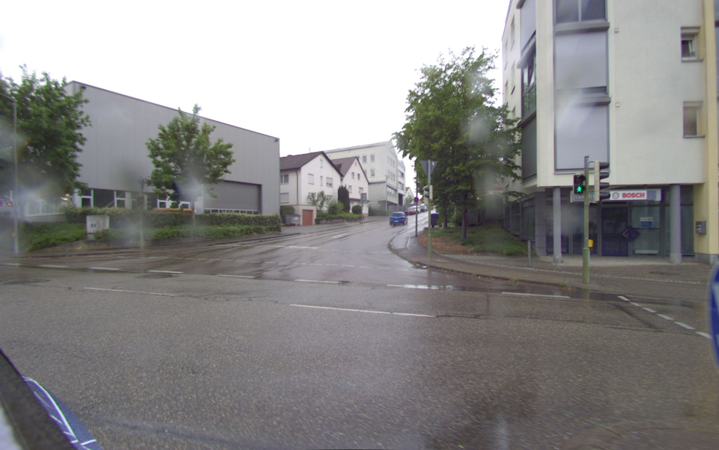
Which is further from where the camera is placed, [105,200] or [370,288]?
[105,200]

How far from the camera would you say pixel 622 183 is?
13875mm

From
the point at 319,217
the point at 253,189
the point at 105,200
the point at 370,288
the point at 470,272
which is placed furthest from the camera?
the point at 319,217

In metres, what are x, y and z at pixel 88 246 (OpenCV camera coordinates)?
(-15.15, 1.26, 21.37)

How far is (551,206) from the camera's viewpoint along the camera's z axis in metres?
17.5

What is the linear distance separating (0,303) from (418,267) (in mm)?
12407

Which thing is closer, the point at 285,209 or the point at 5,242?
the point at 5,242

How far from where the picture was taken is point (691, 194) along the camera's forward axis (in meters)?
15.3

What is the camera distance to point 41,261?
1870cm

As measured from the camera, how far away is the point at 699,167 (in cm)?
1352

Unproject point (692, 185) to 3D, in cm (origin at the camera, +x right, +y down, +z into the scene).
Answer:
(1271, -138, 1404)

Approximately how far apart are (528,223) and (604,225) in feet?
13.1

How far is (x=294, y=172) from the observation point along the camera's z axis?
54636 mm

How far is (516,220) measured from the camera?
79.0ft

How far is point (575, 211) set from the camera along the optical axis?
1700 centimetres

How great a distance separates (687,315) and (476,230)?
1470 centimetres

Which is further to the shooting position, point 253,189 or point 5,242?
point 253,189

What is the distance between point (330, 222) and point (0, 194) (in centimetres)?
3447

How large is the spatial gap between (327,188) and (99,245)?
133 ft

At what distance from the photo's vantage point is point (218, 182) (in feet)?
93.5

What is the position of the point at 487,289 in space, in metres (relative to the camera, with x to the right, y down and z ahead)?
(3.67, 1.75, 10.26)

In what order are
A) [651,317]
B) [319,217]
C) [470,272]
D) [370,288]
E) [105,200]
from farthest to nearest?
[319,217]
[105,200]
[651,317]
[470,272]
[370,288]

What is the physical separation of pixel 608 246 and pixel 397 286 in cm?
1174
